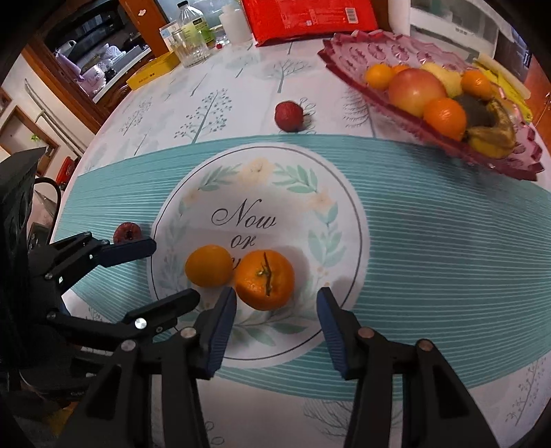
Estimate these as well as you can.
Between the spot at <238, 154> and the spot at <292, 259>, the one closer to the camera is the spot at <292, 259>.
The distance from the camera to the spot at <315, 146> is 18.7 centimeters.
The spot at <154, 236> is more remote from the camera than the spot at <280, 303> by 7.0 centimeters.
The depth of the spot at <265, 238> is 16.5 centimeters.
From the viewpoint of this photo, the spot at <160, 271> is 17.7 centimeters away.
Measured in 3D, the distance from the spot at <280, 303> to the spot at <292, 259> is 4.1 centimeters.
